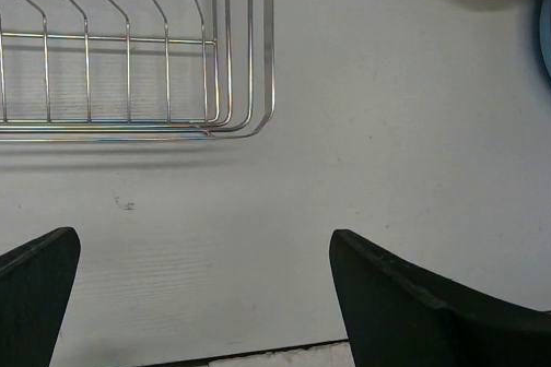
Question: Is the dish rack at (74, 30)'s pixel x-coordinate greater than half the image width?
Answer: no

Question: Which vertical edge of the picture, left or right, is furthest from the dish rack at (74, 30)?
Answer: right

